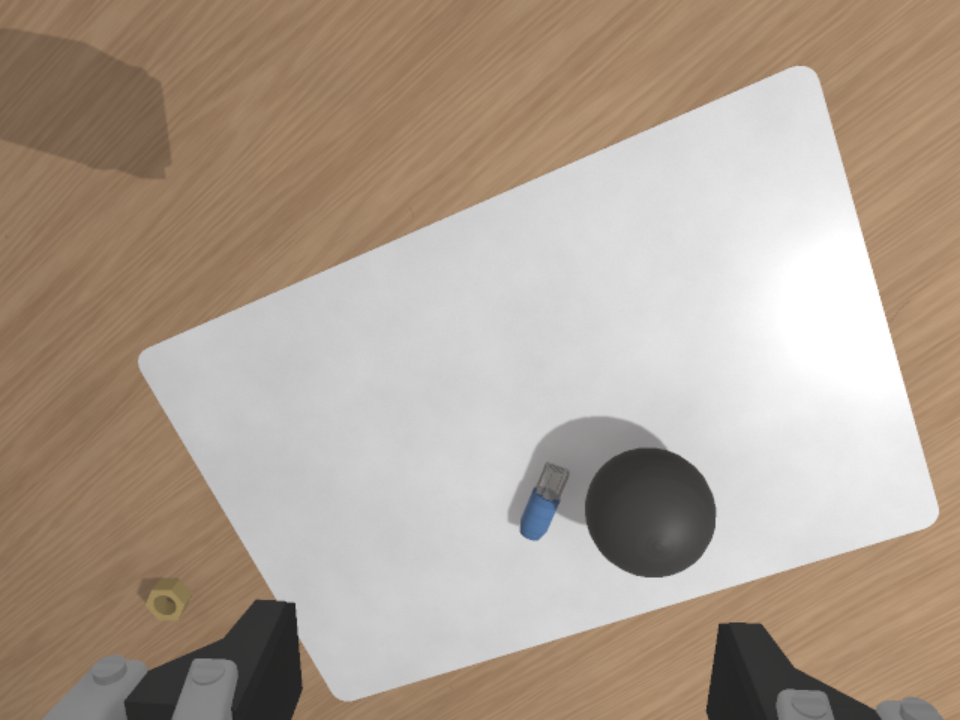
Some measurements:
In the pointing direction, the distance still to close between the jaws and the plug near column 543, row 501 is 20.5 cm.
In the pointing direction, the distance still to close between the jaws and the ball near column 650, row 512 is 16.5 cm.
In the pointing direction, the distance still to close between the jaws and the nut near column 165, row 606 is 21.7 cm.
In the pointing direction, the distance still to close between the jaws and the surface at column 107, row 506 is 22.3 cm.
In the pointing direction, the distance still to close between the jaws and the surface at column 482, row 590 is 21.9 cm.
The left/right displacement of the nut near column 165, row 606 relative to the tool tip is 18.7 cm to the left.
